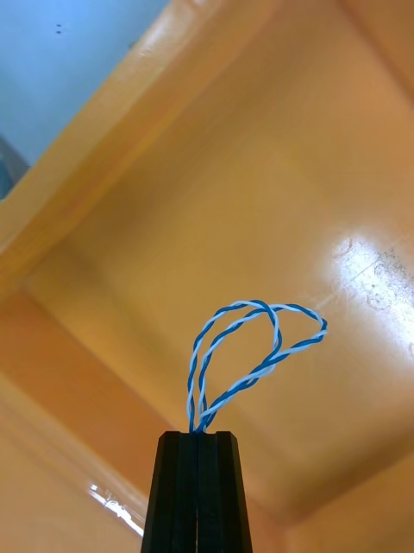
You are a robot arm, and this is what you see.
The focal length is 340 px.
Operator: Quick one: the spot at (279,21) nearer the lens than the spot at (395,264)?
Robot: Yes
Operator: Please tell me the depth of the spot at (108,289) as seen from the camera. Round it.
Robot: Approximately 24 centimeters
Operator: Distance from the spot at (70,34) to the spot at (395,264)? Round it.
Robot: Approximately 25 centimeters
